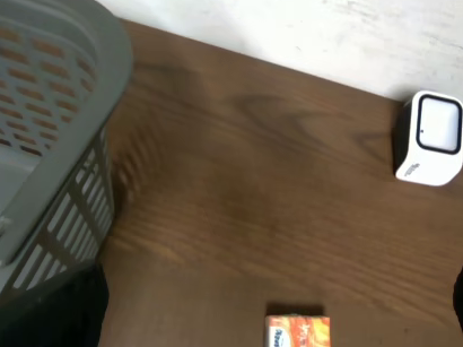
Find the left/right offset of the orange box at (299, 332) relative to the tips of the gripper. Report lengths in centimeters. -> 2.5 right
How far should I advance the hand so its fingertips are level with the orange box, in centimeters? Digits only. -> 20.5
